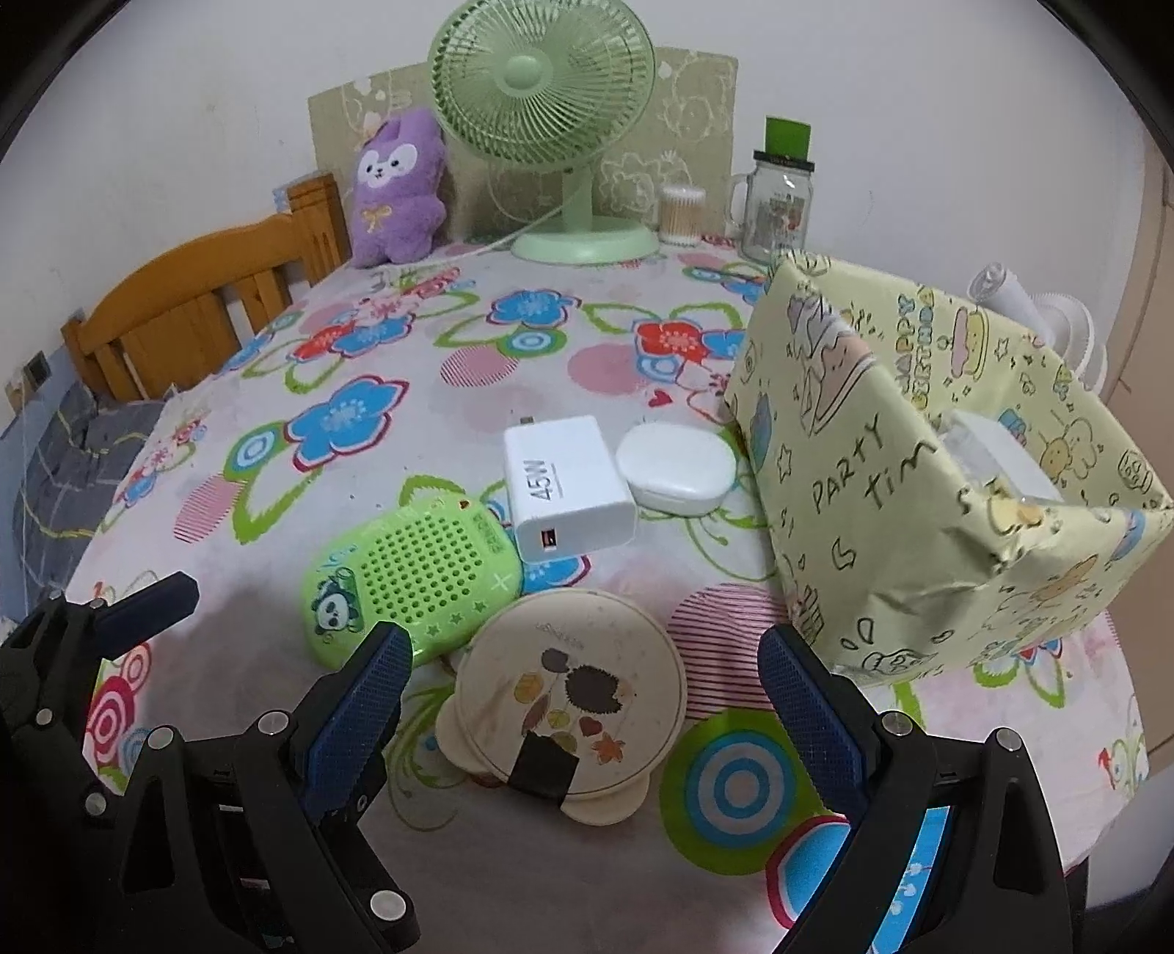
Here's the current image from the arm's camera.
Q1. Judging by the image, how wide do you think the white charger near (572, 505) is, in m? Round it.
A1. 0.04m

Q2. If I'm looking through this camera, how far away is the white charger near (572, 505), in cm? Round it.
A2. 16cm

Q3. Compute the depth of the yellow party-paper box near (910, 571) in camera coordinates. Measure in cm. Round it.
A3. 8cm

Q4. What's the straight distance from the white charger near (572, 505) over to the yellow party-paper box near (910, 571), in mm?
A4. 113mm

